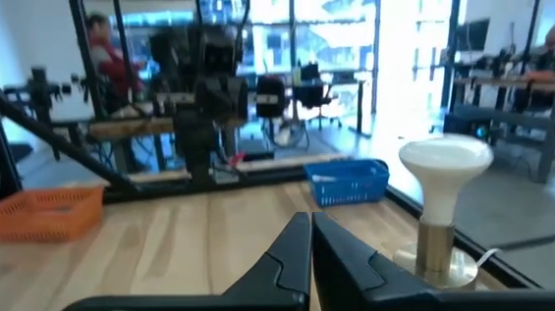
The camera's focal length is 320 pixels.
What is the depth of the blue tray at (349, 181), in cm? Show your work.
Physical span ≈ 14.8 cm
Edge pixels: (310, 185), (388, 178)
Span in the image = √((388 − 310)² + (185 − 178)²) = 78 px
Depth = focal length × physical span ÷ span in the image = 320 × 14.8 ÷ 78 = 60.7 cm
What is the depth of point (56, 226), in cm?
51.3
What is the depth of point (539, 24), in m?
3.499
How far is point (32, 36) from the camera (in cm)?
327.7
